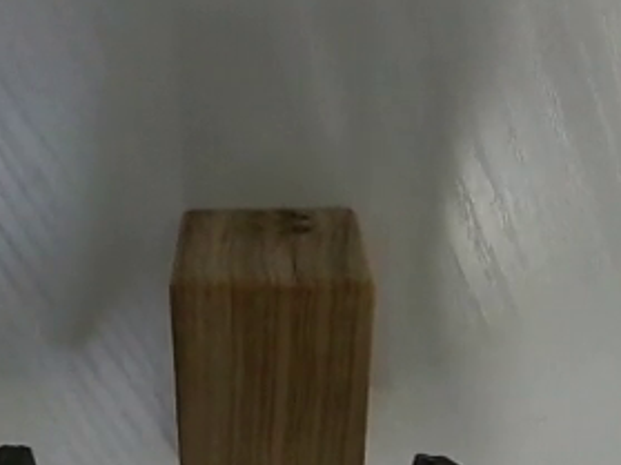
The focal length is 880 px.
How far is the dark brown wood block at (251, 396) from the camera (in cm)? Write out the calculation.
Real size ≈ 2.8 cm
Opposite edges: (176, 396), (368, 396)
Size in the image = 368 - 176 = 192 px
Depth = focal length * real size / size in the image = 880 * 2.8 / 192 = 12.8 cm
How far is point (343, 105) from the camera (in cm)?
13.6
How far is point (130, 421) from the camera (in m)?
0.17
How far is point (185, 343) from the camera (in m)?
0.13
